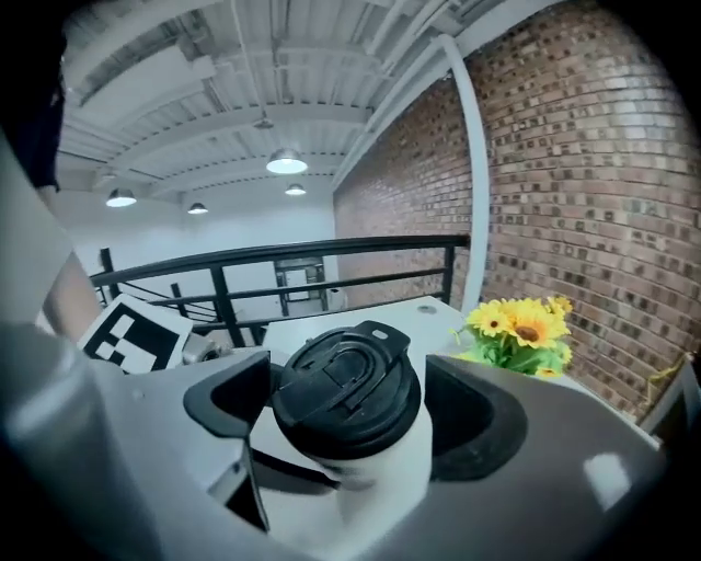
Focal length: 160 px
| depth to the spot at (250, 142) | 2.43 metres |
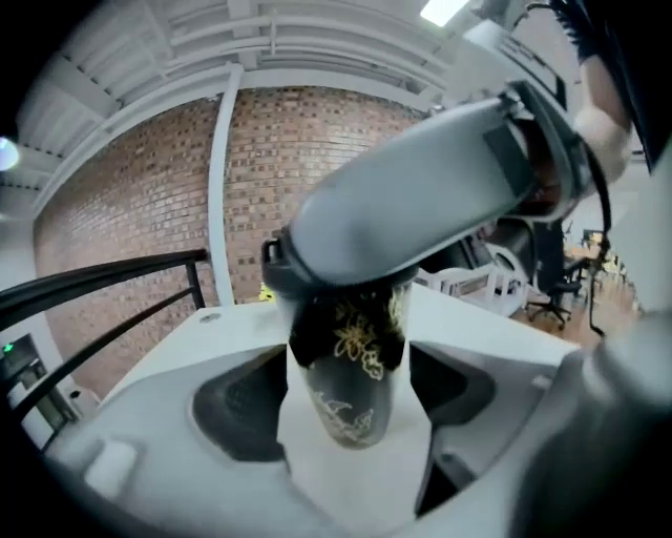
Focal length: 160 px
| depth to the spot at (329, 139) | 1.03 metres |
